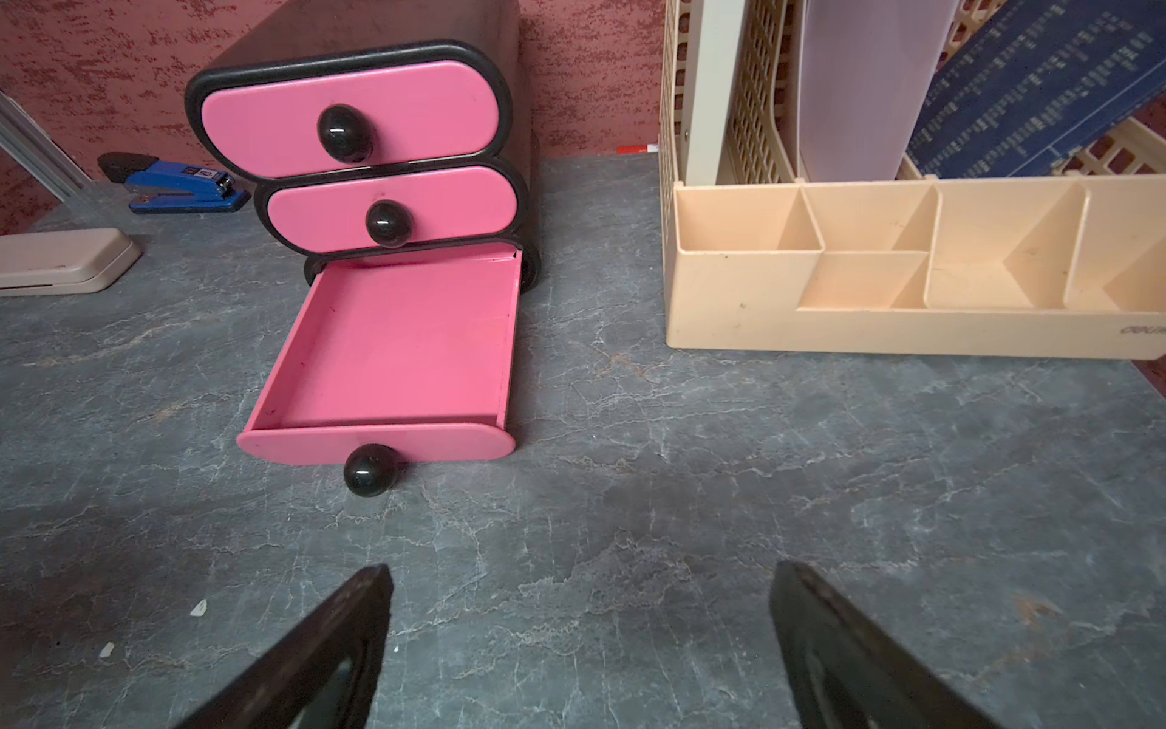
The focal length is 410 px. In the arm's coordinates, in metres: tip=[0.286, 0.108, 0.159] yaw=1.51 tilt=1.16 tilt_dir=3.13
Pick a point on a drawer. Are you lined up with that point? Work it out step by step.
Drawer: pixel (390, 341)
Spot straight below the gripper: (608, 663)
Error right in the picture ≈ -0.170 m
Error up in the picture ≈ 0.202 m
Picture right, in the arm's axes = (cos(yaw), sin(yaw)) = (cos(1.51), sin(1.51)) = (0.061, 0.998)
Picture up, in the arm's axes = (-sin(yaw), cos(yaw)) = (-0.998, 0.061)
Move = error right × picture right + error up × picture up = -0.170 × (0.061, 0.998) + 0.202 × (-0.998, 0.061) = (-0.212, -0.157) m
Goal = tip + move = (0.286, 0.108) + (-0.212, -0.157) = (0.074, -0.049) m
Length of the move = √((-0.212)² + (-0.157)²) = 0.264 m
Lined up (within 0.02 m)? 0.264 ≥ 0.02, so no
